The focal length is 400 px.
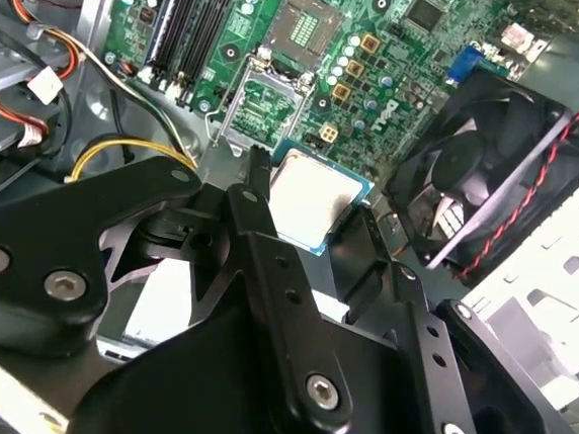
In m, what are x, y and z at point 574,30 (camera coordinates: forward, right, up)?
(0.230, 0.160, 0.105)

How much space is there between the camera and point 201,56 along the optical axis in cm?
27.6

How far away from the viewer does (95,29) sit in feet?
0.903

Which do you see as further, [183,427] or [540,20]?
[540,20]

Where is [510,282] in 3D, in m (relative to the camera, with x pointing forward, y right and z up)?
(0.187, 0.102, -0.030)

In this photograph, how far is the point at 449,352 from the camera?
92 millimetres

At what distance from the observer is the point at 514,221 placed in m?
0.181

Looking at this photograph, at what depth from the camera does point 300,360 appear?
2.62 inches

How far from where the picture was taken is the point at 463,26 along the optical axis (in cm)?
27.4

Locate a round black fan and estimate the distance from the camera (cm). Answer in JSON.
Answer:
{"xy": [479, 175], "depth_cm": 20.5}

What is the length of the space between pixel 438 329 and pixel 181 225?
0.070 meters

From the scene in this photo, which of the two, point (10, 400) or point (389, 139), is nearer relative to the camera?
point (10, 400)

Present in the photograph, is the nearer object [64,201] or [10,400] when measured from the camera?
[10,400]

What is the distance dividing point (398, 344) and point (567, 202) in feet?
0.402

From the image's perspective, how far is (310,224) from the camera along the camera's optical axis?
0.157m

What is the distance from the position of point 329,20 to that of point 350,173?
0.547ft

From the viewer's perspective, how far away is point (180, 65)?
0.279m

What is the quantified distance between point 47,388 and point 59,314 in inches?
0.45
